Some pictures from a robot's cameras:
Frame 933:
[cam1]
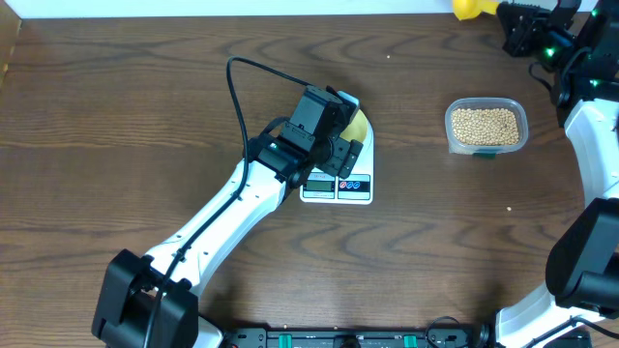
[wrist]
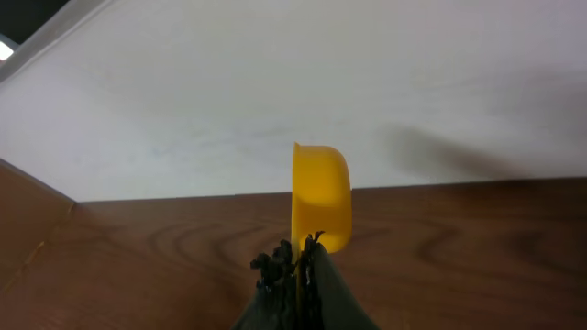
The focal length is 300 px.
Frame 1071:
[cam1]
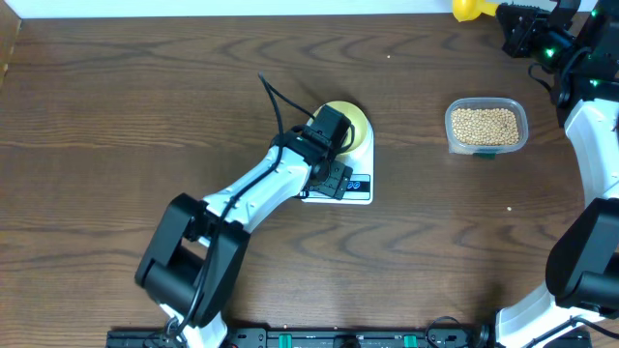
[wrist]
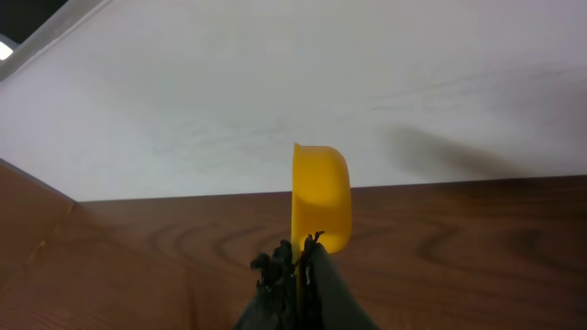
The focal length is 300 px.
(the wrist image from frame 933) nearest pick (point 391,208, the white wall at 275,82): the white wall at 275,82
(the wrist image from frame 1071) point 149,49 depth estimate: 341 mm
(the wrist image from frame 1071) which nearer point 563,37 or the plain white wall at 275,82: point 563,37
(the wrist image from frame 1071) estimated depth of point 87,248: 723 mm
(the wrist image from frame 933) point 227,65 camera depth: 327 mm
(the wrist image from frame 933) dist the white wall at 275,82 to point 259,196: 260 mm
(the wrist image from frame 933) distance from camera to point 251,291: 422 mm
